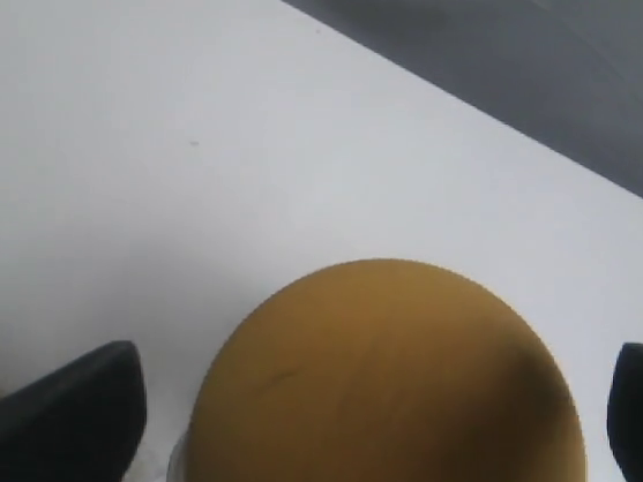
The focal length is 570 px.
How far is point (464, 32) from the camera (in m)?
0.50
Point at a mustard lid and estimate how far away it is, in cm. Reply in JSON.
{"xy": [388, 415], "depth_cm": 13.3}
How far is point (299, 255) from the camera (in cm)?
31.5
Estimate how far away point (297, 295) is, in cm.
14.6
